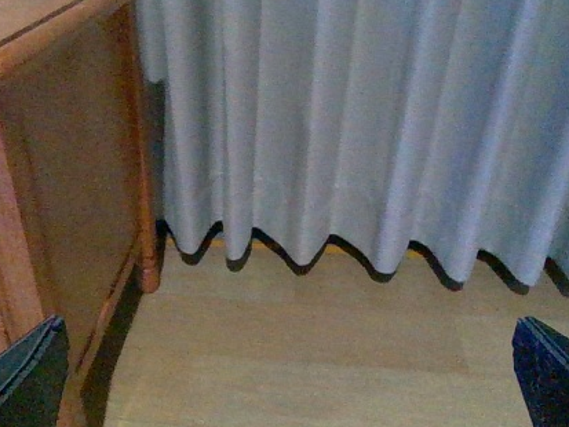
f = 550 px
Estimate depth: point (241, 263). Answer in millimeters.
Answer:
Roughly 1007 millimeters.
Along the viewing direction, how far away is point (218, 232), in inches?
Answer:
Roughly 42.1 inches.
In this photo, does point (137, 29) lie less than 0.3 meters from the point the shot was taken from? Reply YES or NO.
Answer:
NO.
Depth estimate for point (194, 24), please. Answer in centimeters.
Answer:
Roughly 77.6 centimeters.
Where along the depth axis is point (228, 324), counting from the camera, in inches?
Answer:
Roughly 34.4 inches.
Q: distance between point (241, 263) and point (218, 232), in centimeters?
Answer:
Roughly 9.8 centimeters.
